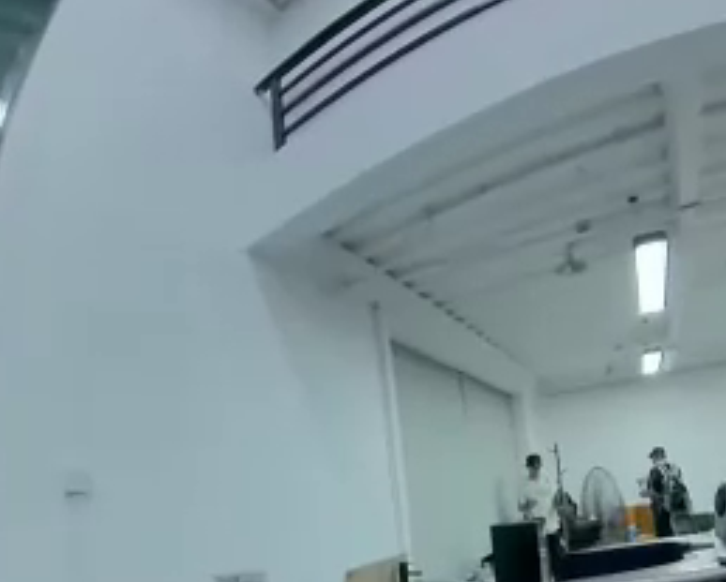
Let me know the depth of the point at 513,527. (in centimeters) 299.8 cm.
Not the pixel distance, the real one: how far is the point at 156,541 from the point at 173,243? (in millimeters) 1260 mm.
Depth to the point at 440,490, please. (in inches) 128.0 in.
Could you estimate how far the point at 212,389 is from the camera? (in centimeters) 169.0 cm.
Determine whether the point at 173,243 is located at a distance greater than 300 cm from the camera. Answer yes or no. No.
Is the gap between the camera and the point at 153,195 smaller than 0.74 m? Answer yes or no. No.
